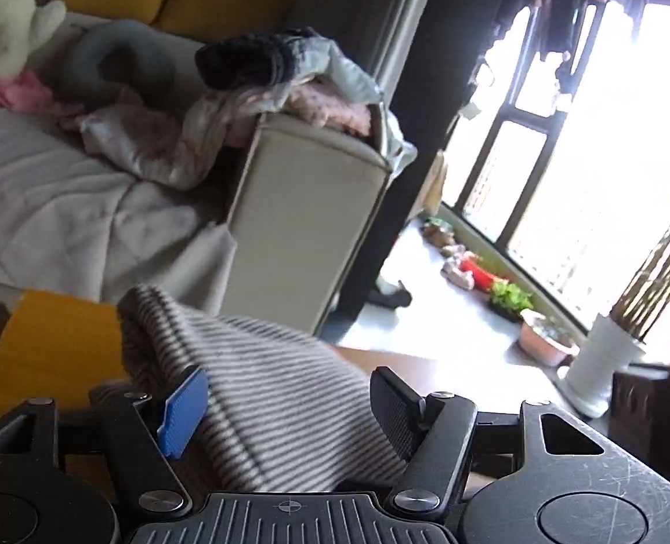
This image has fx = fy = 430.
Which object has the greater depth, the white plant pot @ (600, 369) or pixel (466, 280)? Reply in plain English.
Of the white plant pot @ (600, 369) and pixel (466, 280), the one with the larger depth is pixel (466, 280).
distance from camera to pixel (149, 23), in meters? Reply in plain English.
The z-distance from the camera to pixel (149, 23) is 1.1 m.
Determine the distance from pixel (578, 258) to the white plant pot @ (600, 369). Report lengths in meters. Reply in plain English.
Pixel (578, 258) and the white plant pot @ (600, 369) sit about 1.0 m from each other.
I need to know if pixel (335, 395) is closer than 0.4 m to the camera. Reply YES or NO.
YES
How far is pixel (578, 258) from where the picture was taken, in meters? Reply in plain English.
The depth of pixel (578, 258) is 2.4 m.
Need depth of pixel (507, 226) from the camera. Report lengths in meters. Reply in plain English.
Measured from the camera, pixel (507, 226) is 3.0 m away.
